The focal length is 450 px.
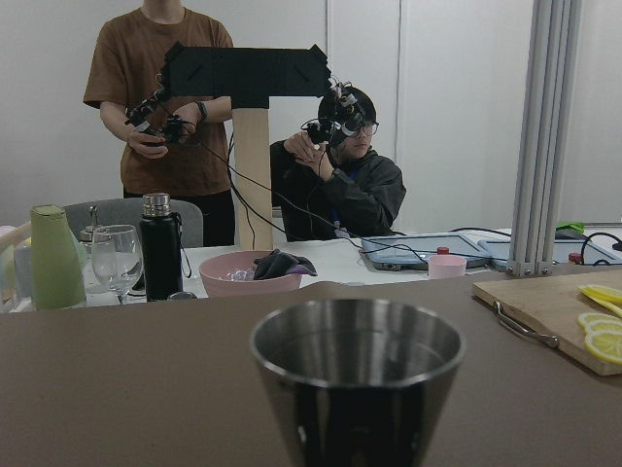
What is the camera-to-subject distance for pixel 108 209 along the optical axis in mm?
1335

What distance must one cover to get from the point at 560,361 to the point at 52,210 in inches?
27.34

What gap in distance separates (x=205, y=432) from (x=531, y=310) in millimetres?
418

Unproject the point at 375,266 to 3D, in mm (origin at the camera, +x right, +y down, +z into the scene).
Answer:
(159, 75, 1125)

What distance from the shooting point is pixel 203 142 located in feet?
5.256

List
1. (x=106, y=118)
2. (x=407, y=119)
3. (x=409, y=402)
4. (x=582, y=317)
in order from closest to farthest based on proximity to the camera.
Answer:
(x=409, y=402) < (x=582, y=317) < (x=106, y=118) < (x=407, y=119)

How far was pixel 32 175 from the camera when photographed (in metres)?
2.275

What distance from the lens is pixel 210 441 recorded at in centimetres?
36.7

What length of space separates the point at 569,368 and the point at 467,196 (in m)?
2.583

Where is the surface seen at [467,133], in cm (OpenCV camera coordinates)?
(97.6, -63.9, 282.4)

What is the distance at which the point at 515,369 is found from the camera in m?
0.469

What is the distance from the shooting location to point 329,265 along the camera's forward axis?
116.0cm

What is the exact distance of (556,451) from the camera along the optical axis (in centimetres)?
35.1

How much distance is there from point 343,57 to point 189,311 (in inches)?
89.42

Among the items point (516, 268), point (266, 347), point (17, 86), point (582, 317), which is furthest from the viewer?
point (17, 86)

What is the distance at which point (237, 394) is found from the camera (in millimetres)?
431

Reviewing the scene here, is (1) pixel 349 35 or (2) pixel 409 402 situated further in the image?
(1) pixel 349 35

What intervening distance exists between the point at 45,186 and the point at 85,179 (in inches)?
7.67

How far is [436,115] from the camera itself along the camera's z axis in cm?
275.6

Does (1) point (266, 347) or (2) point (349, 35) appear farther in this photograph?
(2) point (349, 35)

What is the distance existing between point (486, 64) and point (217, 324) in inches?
107.43

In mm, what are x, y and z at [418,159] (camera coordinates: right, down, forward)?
(659, -476, 2791)

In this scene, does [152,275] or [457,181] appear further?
[457,181]
